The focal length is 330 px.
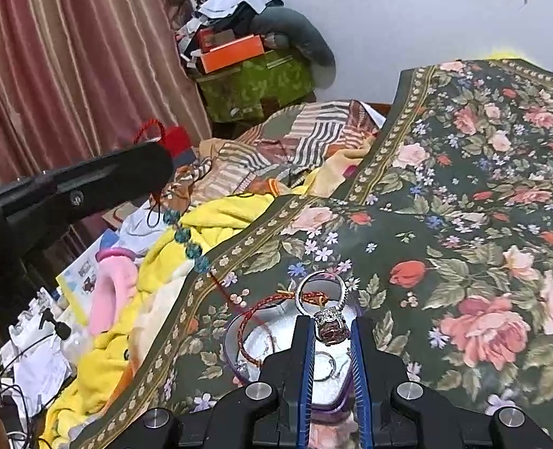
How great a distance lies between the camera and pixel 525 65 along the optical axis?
1.653 ft

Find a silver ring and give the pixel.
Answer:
(324, 301)

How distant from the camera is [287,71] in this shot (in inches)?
59.83

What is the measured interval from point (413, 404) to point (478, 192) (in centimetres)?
43.9

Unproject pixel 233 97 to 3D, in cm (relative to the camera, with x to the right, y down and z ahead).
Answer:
(-21.9, -61.2, 152.0)

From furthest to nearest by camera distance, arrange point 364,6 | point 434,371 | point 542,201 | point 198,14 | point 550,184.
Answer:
point 198,14 → point 364,6 → point 550,184 → point 542,201 → point 434,371

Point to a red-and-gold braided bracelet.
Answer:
[251,326]

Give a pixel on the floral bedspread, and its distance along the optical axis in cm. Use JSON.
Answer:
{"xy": [524, 266], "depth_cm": 20.2}

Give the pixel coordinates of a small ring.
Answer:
(325, 365)

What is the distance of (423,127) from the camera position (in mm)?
485

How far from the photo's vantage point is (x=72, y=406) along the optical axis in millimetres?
433

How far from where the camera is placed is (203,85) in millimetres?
1594

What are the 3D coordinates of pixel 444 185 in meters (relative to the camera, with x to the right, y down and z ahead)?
(0.240, -0.060, 0.435)

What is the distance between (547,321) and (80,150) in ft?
5.810

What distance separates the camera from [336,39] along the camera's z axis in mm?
1445

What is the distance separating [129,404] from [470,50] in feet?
4.957

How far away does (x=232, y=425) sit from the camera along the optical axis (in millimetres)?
64

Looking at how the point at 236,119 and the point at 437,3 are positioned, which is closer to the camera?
the point at 437,3

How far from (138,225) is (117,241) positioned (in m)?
0.094

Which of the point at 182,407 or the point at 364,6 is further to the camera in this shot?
the point at 364,6

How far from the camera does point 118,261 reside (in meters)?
0.611
